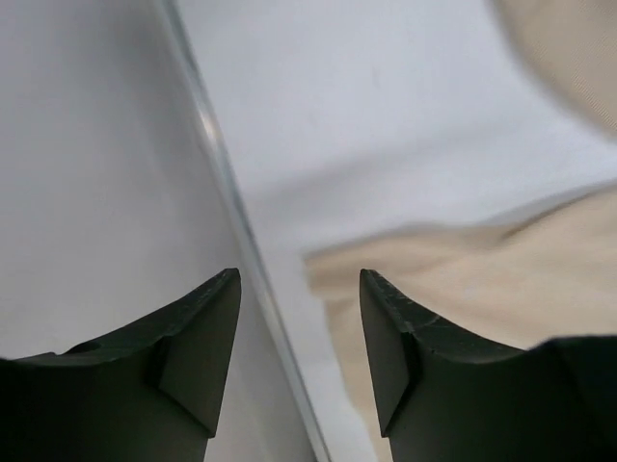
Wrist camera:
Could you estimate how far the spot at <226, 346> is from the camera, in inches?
5.0
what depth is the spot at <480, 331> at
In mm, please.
214
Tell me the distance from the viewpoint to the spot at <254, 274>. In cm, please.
26.5
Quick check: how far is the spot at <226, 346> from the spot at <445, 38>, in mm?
165
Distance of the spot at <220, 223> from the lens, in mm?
261
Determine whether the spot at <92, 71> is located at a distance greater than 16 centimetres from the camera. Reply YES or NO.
YES.
